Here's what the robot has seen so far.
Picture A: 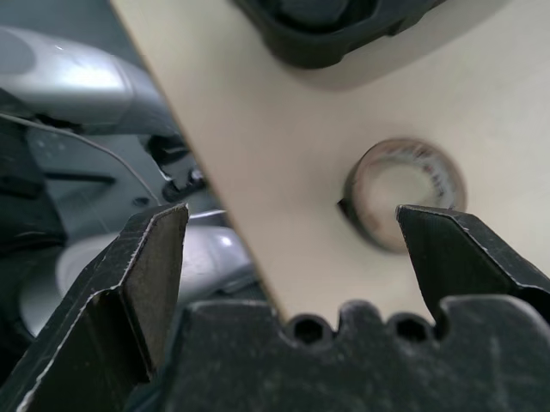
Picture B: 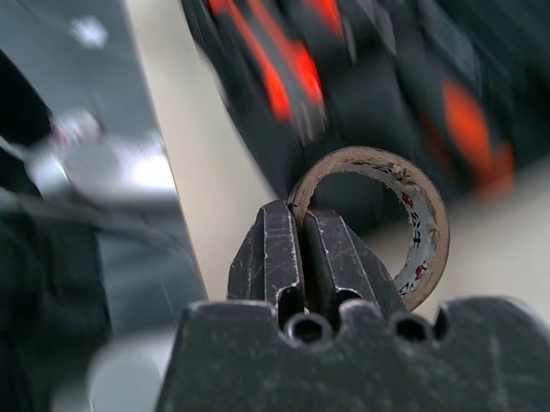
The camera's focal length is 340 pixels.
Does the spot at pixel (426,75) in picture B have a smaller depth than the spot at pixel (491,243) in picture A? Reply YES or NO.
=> NO.
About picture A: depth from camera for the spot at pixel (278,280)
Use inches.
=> About 6.3 inches.
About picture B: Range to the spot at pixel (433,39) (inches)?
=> About 7.1 inches.
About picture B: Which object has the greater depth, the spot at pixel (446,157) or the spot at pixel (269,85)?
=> The spot at pixel (269,85).
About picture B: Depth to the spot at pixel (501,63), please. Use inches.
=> About 6.5 inches.
